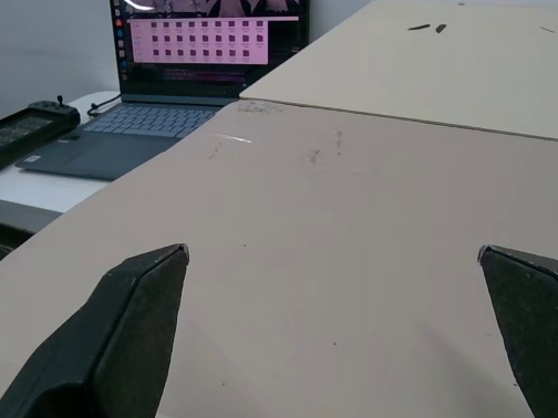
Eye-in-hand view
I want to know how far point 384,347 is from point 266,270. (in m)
~0.055 m
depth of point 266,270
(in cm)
I'd say 16.8 cm.
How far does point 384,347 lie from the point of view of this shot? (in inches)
Around 5.2 in.
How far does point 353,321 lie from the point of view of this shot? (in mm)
About 142 mm.
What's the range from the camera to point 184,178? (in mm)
242 mm from the camera.
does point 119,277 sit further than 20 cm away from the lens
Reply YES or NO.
NO
